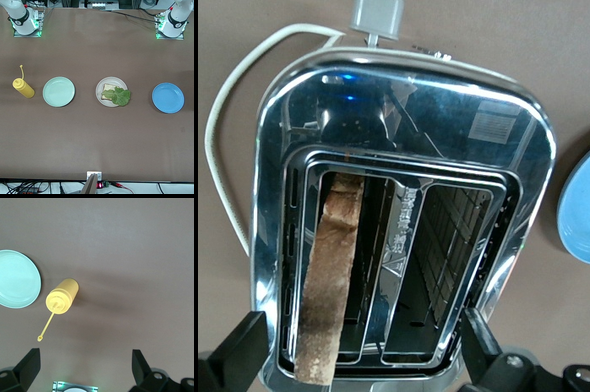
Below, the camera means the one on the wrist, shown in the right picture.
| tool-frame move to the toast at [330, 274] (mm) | 14 to the left / 30 up / 24 back |
